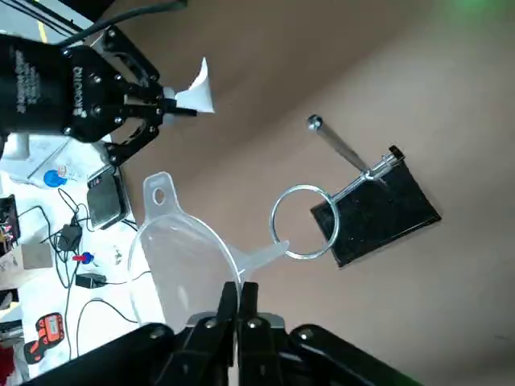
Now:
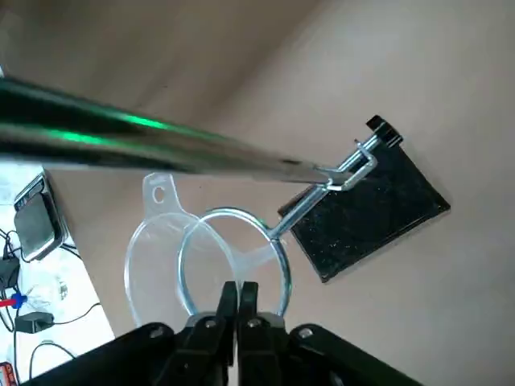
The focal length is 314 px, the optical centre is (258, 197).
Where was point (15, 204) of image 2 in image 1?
[88, 182]
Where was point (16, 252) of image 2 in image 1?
[81, 221]
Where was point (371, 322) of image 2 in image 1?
[373, 301]
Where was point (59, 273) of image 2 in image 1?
[116, 243]
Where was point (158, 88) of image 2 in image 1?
[224, 104]
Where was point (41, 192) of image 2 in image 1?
[113, 175]
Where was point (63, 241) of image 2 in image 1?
[125, 217]
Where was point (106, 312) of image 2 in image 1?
[154, 278]
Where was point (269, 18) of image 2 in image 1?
[321, 64]
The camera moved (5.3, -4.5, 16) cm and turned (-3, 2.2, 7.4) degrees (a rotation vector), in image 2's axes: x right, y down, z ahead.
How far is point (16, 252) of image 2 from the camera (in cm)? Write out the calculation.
Match in image 1: (81, 221)
Lens distortion: small
Corrected for the turn = (81, 221) rotated by (3, -2.2, -7.4) degrees = (69, 229)
Parallax in x = 69 - 16 = 53 px
Pixels from centre = 69 - 258 = -189 px
Depth = (focal length * move right - pixels from centre * move ahead) / parallax = (314 * 5.3 - (-189) * 16) / 53 = (1664.2 - (-3024)) / 53 = 4688.2 / 53 = 88.5 cm
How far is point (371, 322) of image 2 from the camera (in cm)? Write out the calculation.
Match in image 1: (373, 301)
Lens distortion: small
Corrected for the turn = (373, 301) rotated by (3, -2.2, -7.4) degrees = (369, 267)
Parallax in y = 267 - 322 = -55 px
Pixels from centre = 267 - 197 = 70 px
Depth = (focal length * move down - pixels from centre * move ahead) / parallax = (314 * (-4.5) - 70 * 16) / (-55) = (-1413 - 1120) / (-55) = -2533 / (-55) = 46.1 cm
